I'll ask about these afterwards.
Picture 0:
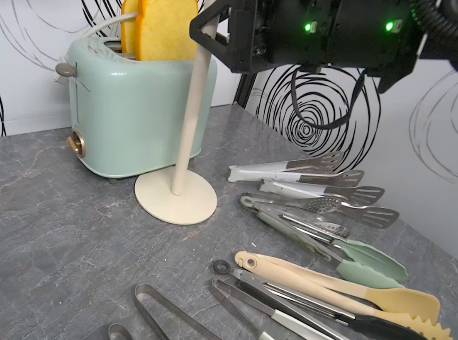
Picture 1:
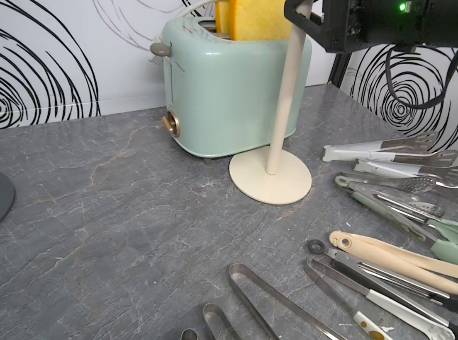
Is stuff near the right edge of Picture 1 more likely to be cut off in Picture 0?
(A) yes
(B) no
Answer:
(B)
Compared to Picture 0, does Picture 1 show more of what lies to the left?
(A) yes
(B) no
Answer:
(A)
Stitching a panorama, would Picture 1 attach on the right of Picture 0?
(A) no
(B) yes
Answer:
(A)
